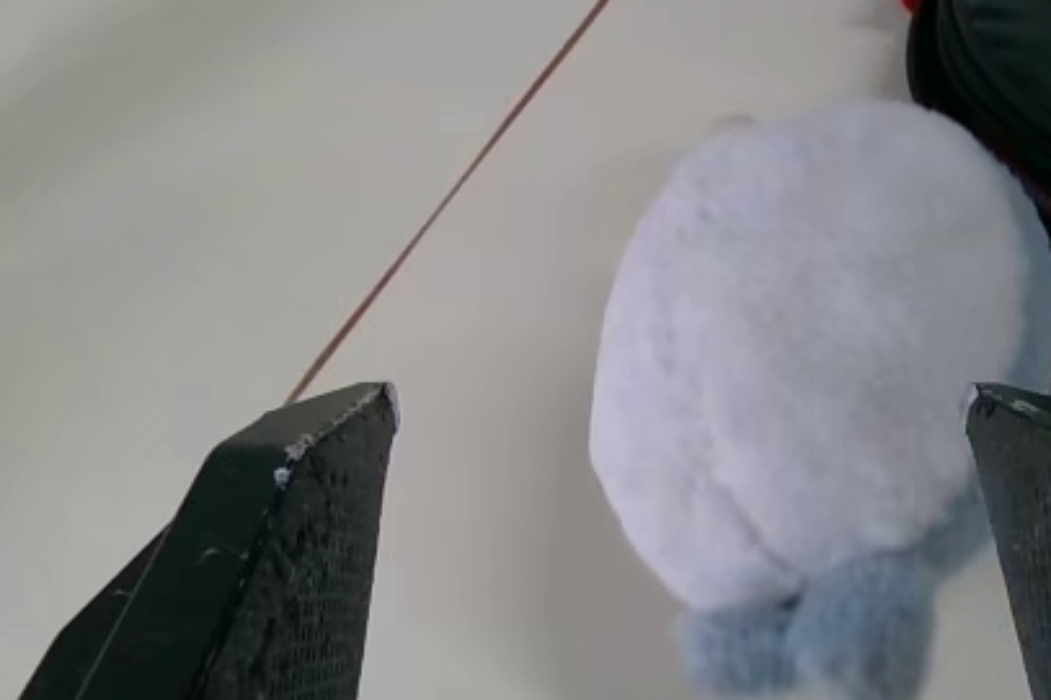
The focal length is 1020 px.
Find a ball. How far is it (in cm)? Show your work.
Location: (814, 365)
Edges: (687, 667), (927, 112)
Apparent size = sqrt((927 - 687)^2 + (667 - 112)^2) = 605 px
Real size ≈ 9.3 cm
Distance from the camera = focal length * real size / apparent size = 1020 * 9.3 / 605 = 15.7 cm
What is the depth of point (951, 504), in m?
0.137
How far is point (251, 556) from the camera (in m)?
0.067
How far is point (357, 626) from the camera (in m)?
0.090
